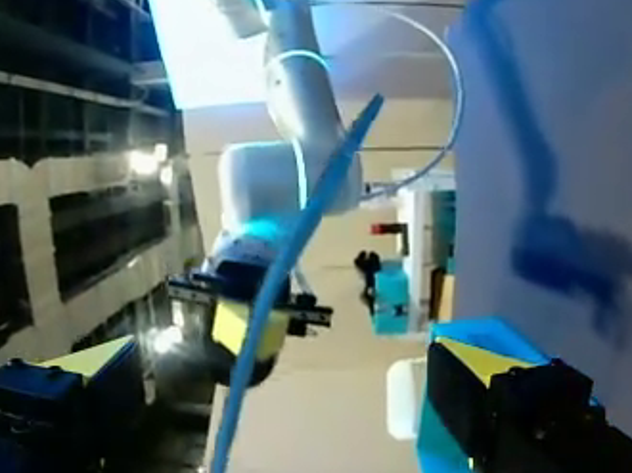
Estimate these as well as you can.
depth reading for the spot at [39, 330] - 12.1 ft
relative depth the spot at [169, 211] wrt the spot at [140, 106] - 2.7 ft
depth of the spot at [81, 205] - 14.2 ft
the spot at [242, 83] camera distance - 5.8 ft
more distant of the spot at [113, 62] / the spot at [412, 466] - the spot at [113, 62]
